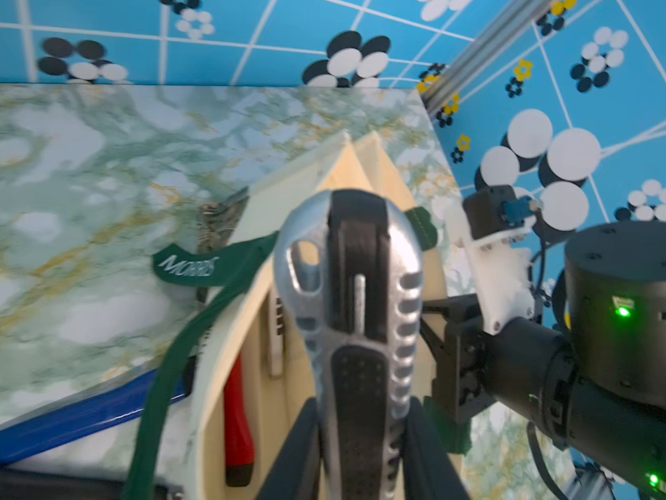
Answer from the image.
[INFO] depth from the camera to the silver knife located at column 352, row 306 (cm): 6.5
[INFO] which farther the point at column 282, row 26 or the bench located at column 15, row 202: point at column 282, row 26
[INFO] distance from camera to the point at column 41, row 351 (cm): 31.6
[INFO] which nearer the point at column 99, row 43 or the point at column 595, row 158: point at column 99, row 43
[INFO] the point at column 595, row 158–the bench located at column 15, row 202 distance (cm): 73.3
